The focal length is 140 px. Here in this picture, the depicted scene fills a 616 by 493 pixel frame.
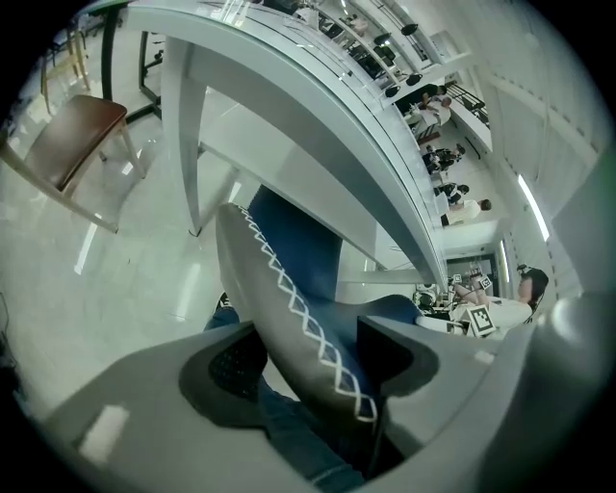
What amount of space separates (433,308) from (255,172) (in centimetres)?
352.9

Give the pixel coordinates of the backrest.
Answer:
[289,298]

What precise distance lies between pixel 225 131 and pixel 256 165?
0.095m

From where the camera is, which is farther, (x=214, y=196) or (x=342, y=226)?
(x=214, y=196)

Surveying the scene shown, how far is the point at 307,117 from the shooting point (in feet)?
0.305

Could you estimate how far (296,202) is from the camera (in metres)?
0.300

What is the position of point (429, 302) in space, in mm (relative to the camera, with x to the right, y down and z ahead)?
(2285, 1031, 2183)

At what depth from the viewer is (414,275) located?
42.9cm

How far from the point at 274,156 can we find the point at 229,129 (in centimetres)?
10.8

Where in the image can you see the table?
(319, 106)

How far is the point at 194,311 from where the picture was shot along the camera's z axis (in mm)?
555

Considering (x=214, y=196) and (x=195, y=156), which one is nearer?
(x=195, y=156)

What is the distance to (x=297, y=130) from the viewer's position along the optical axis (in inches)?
4.41

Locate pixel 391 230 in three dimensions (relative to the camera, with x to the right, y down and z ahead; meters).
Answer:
(0.133, -0.028, 0.214)

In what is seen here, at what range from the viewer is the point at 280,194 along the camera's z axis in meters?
0.284

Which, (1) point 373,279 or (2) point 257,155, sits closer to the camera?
(2) point 257,155

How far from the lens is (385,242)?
53.0 centimetres

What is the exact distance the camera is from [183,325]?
0.509 meters

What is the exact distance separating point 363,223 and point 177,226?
0.810 meters
